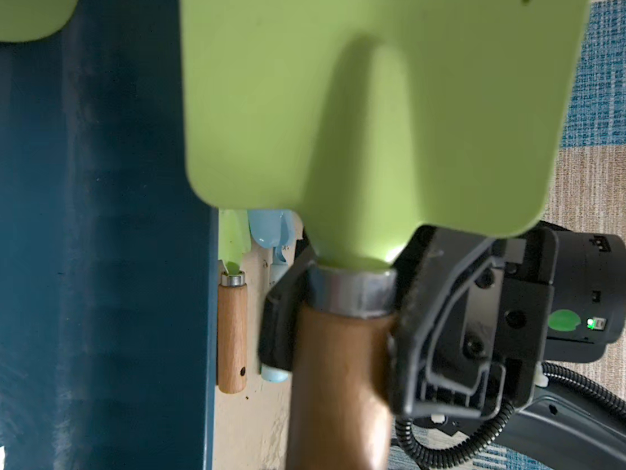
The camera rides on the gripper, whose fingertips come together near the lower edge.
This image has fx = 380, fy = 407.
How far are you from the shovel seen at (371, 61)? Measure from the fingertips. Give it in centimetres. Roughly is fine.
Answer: I'd put it at 9 centimeters.
